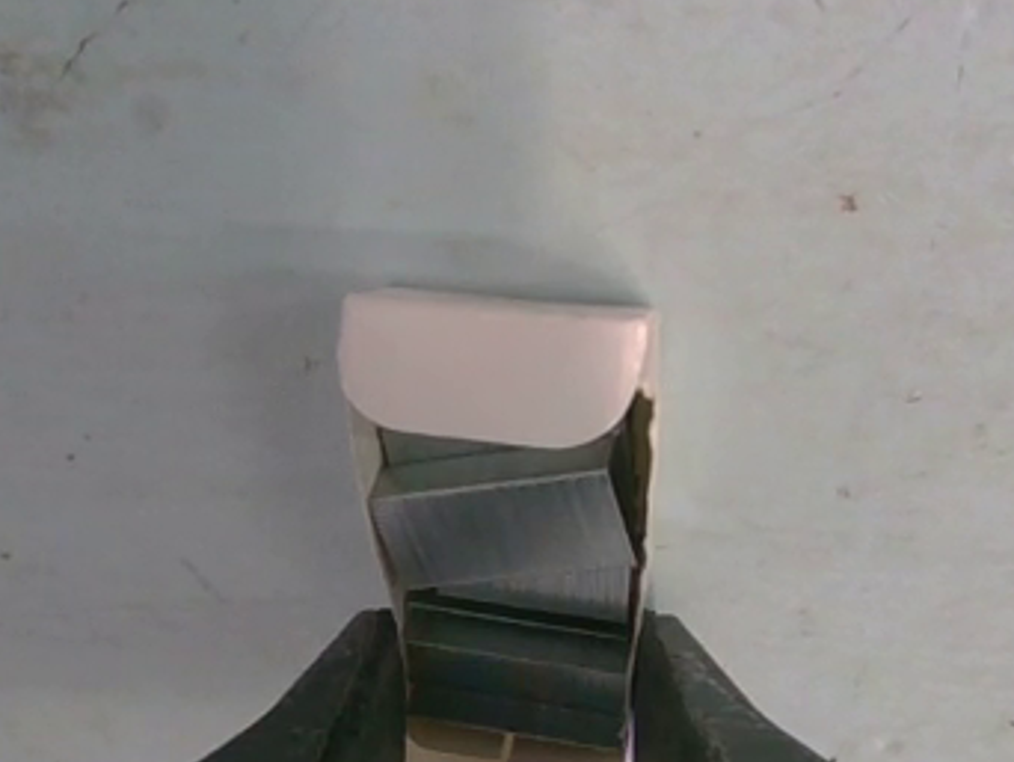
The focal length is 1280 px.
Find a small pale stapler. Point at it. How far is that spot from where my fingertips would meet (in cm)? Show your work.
Where the fingertips would meet: at (517, 631), depth ≈ 14.9 cm
Small pale stapler: at (490, 357), depth ≈ 11.5 cm
Ahead = object depth − fingertip depth = 11.5 − 14.9 = -3.4 cm
Right of the fingertips ≈ -0.2 cm
Down from the fingertips ≈ -2.9 cm
Total distance = √(ahead² + right² + down²) = √((-3.4)² + (-0.2)² + (-2.9)²) = 4.5 cm
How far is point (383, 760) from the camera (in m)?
0.105
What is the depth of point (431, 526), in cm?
13.6
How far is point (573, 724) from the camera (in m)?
0.147
